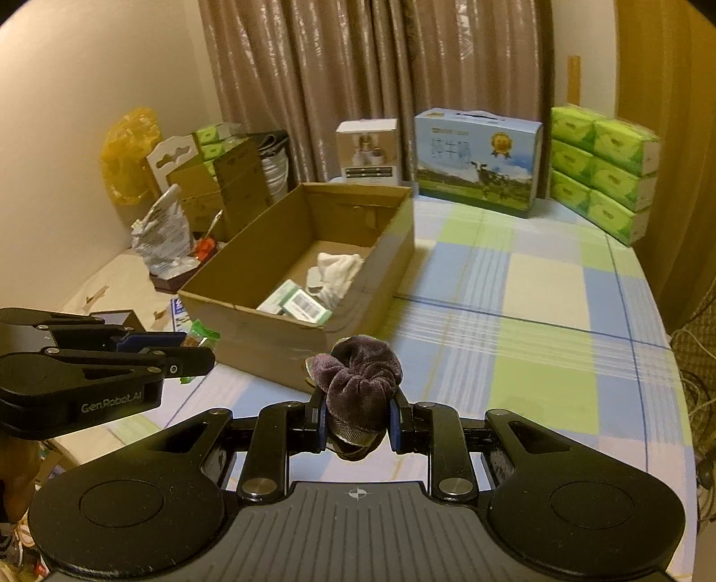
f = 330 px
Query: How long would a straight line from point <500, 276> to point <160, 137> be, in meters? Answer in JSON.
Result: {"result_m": 1.611}
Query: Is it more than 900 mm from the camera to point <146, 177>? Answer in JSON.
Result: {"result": true}
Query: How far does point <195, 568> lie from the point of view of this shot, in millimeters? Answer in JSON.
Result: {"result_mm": 34}
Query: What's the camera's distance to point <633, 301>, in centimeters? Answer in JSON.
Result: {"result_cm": 43.9}
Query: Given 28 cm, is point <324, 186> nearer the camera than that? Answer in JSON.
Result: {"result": false}
